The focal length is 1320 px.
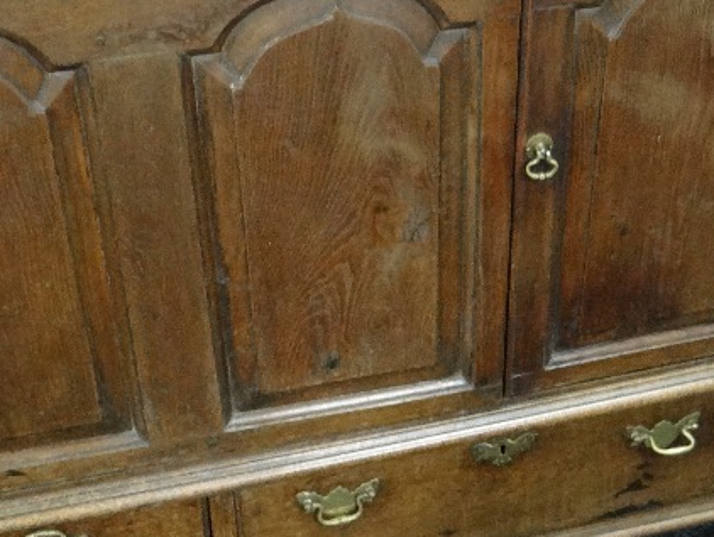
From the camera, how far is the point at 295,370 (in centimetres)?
143

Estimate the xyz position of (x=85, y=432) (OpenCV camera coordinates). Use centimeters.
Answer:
(-29, 17, 141)

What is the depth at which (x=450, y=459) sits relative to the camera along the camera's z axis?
5.07ft

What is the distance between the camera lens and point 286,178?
1.29m

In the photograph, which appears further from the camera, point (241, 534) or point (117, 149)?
point (241, 534)

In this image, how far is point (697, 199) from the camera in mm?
1425

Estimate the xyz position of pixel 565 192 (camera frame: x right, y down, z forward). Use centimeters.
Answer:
(22, -8, 138)

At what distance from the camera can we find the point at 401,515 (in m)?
1.58

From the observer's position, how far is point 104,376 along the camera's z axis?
1.38 meters

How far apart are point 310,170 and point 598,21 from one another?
0.32m

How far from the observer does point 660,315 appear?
1509 mm

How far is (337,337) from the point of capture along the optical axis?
1414 mm

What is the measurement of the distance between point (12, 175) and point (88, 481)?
378 mm

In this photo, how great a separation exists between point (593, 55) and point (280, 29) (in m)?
0.32

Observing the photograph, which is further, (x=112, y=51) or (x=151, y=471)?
(x=151, y=471)

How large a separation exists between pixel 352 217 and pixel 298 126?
12 centimetres

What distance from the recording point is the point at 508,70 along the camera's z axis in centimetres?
127

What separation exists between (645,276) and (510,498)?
1.09 feet

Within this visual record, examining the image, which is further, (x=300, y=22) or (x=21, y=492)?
(x=21, y=492)

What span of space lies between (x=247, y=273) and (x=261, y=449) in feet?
0.76

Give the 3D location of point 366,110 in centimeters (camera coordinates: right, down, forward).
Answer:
(1, -15, 127)
